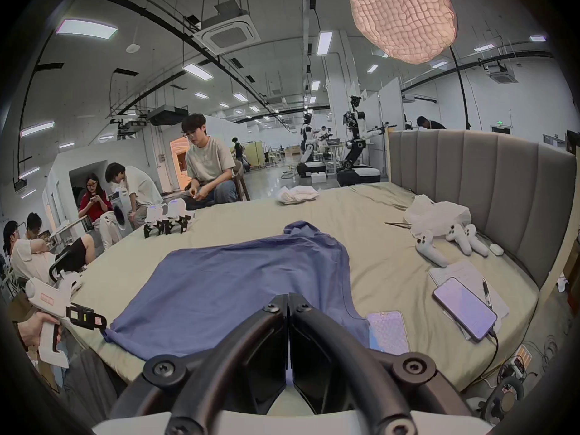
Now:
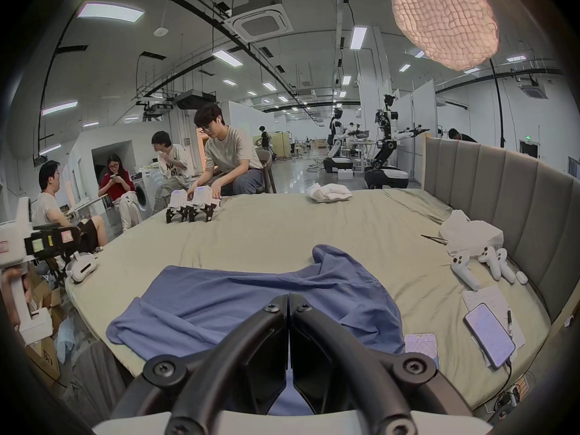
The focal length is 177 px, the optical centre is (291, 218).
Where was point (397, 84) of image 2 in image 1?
[365, 84]
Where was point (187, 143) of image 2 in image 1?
[162, 159]
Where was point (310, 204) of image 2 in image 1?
[279, 206]
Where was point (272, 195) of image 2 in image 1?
[245, 203]
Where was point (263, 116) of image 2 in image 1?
[235, 127]
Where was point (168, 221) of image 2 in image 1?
[146, 236]
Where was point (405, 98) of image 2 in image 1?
[372, 97]
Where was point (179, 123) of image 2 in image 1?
[153, 139]
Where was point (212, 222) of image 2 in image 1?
[187, 233]
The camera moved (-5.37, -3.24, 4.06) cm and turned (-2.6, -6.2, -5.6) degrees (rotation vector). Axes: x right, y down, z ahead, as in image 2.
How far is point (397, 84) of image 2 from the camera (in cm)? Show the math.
In image 1: (365, 84)
Lens distortion: too large to triangulate
Estimated depth ≈ 484.0 cm
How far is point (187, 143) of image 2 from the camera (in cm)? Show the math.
In image 1: (162, 159)
Lens distortion: too large to triangulate
Estimated depth ≈ 656.8 cm
